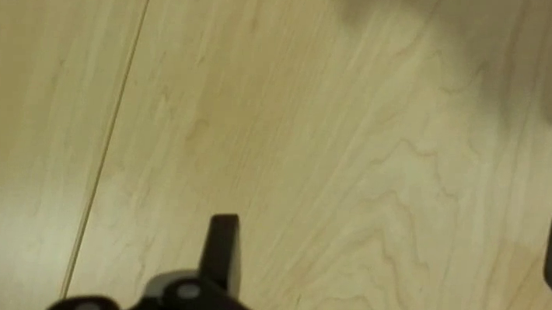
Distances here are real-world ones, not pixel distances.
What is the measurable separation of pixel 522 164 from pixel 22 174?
41.7 cm

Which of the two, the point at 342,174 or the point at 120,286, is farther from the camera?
the point at 120,286

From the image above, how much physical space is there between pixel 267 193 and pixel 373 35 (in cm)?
9.8

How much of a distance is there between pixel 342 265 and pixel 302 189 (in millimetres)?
45

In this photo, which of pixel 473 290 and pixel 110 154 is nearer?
pixel 473 290

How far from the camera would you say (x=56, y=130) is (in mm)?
465

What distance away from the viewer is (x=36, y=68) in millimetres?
501

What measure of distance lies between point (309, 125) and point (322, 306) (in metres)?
0.091

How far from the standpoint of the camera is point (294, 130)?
298 mm

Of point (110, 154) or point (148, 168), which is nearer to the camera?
point (148, 168)

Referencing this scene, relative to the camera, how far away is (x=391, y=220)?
253 millimetres

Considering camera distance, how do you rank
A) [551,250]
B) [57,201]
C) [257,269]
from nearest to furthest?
[551,250] → [257,269] → [57,201]

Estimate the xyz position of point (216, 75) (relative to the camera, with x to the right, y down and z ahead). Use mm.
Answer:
(-35, -47, 344)

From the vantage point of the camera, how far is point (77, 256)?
423 millimetres

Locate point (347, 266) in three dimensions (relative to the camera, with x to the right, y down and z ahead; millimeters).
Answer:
(34, 53, 265)

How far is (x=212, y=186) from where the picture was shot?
0.334 meters

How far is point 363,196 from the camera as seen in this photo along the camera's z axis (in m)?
0.265

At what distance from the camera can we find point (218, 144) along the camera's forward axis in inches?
13.20

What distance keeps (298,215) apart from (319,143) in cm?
3.8

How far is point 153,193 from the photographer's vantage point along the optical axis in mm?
370

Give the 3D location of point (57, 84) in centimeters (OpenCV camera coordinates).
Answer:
(-17.7, -5.7, 47.3)

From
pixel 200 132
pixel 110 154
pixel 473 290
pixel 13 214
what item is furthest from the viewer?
pixel 13 214

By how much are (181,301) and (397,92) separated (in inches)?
6.95
